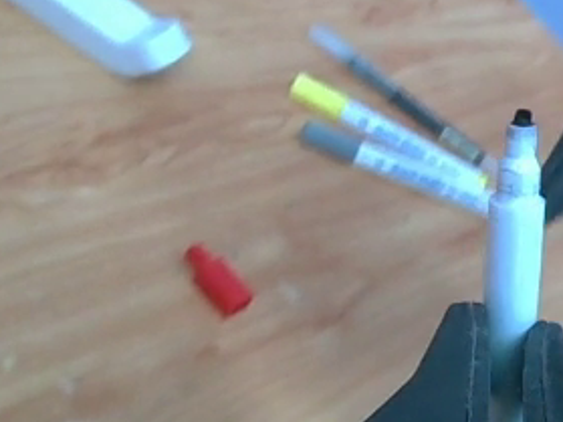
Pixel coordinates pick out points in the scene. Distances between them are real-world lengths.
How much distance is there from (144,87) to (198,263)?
0.363 feet

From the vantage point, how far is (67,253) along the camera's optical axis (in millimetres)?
383

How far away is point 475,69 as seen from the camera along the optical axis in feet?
1.928

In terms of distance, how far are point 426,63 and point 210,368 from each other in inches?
11.16

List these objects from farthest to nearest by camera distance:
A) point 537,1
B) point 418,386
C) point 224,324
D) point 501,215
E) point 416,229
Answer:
point 537,1
point 416,229
point 224,324
point 501,215
point 418,386

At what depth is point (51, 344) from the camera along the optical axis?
0.355 metres

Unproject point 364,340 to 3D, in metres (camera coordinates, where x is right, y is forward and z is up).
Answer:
(0.039, 0.406, -0.060)

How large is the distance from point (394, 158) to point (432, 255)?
60 mm

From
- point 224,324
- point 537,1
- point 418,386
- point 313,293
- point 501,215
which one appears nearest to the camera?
point 418,386

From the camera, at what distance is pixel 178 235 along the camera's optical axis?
1.341 ft

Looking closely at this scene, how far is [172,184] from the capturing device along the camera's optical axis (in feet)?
1.397

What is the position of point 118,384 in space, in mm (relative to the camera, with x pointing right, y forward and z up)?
(-59, 353, -65)

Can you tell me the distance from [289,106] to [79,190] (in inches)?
5.22

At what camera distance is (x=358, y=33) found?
560 millimetres

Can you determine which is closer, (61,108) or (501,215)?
(501,215)

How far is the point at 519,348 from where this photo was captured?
129 millimetres

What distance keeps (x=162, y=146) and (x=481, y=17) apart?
0.998ft

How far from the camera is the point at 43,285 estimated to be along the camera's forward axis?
37.0 cm

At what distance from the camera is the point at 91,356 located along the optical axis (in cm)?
35.7

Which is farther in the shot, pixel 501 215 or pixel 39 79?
pixel 39 79

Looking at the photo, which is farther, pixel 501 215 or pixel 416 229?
pixel 416 229

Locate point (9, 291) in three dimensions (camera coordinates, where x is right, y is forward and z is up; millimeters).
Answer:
(-98, 363, -31)

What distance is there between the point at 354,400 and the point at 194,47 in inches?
8.46
